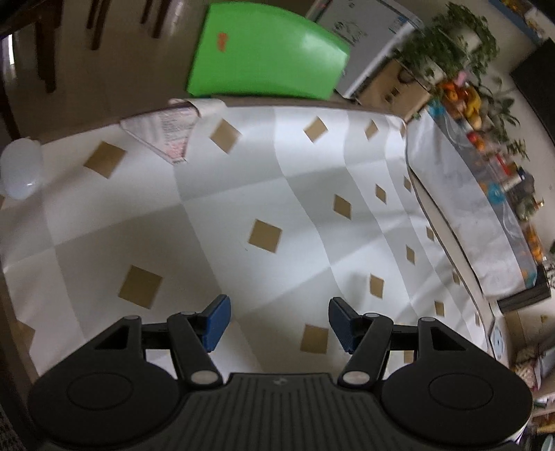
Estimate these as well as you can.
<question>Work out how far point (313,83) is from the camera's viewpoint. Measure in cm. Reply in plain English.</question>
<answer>Judging by eye, point (313,83) is 41.9 cm from the camera.</answer>
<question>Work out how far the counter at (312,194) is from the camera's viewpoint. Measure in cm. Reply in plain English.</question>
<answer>Judging by eye, the counter at (312,194) is 46.3 cm from the camera.</answer>
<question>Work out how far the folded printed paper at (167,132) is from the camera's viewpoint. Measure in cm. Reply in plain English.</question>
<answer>Judging by eye, the folded printed paper at (167,132) is 30.4 cm from the camera.</answer>
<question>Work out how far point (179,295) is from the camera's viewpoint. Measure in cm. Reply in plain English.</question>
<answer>Judging by eye, point (179,295) is 29.5 cm from the camera.</answer>
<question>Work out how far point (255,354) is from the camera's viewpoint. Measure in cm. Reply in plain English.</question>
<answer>Judging by eye, point (255,354) is 31.5 cm from the camera.</answer>
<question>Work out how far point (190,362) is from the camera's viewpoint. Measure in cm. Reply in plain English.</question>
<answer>Judging by eye, point (190,362) is 6.6 cm from the camera.</answer>
